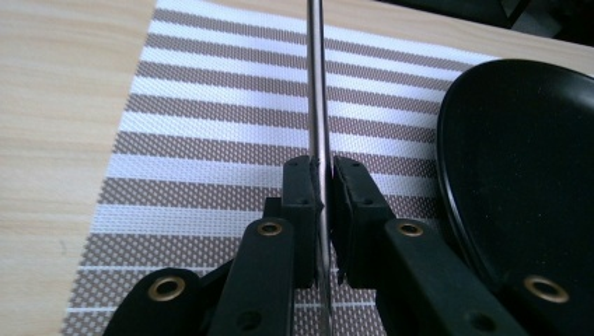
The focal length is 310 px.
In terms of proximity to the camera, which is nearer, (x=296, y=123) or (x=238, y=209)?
(x=238, y=209)

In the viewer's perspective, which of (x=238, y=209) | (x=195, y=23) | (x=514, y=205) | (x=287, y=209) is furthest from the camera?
(x=195, y=23)

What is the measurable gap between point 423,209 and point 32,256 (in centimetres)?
15.3

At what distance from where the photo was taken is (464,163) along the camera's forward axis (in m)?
0.146

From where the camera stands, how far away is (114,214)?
0.364ft

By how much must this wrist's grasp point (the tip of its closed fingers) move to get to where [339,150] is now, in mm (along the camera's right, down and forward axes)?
(11, -16, 37)

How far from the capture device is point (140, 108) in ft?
0.451

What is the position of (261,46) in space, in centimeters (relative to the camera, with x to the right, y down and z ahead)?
(-2.1, -7.1, 17.8)

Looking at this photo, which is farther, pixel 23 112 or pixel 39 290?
pixel 23 112

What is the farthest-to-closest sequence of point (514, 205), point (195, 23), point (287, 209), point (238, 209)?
point (195, 23), point (514, 205), point (238, 209), point (287, 209)

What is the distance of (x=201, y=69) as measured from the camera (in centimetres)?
15.8

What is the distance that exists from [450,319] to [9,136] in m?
0.158

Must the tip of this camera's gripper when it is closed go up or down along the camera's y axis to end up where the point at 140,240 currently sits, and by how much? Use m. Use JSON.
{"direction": "down", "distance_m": 0.018}

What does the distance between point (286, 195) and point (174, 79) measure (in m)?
0.104

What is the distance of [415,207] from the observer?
0.143 metres

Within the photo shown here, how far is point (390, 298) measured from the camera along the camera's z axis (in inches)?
2.84

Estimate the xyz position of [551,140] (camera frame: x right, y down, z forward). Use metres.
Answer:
(0.149, -0.016, 0.177)

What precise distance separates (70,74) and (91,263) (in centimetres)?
9.1

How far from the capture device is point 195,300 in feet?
0.189

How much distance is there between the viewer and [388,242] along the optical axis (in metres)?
0.070

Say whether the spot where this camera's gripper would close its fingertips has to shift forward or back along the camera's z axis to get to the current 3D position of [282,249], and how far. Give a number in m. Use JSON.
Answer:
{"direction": "back", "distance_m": 0.049}

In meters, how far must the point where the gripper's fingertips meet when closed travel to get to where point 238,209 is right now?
0.036

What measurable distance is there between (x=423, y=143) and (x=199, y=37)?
0.454 feet

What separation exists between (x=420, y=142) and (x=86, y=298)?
0.533ft

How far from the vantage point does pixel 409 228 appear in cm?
7.4

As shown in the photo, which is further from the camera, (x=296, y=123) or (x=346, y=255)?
(x=296, y=123)

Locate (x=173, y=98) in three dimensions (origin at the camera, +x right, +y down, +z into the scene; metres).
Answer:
(-0.059, -0.033, 0.144)
